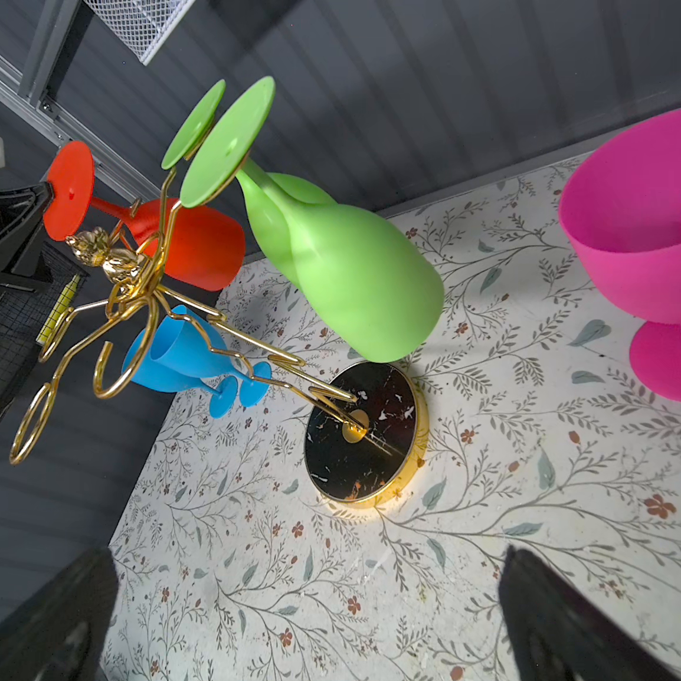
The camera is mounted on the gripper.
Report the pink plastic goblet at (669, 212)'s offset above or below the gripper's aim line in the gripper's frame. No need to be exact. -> 2 inches up.
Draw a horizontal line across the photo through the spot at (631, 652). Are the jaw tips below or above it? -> Above.
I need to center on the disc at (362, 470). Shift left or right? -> Right.
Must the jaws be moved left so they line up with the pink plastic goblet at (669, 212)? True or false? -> False.
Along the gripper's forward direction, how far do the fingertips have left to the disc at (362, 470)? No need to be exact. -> ~10 inches.
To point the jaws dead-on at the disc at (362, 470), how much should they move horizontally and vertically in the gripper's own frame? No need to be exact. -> 2 inches right, 8 inches down.
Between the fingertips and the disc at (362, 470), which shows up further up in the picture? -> The disc at (362, 470).
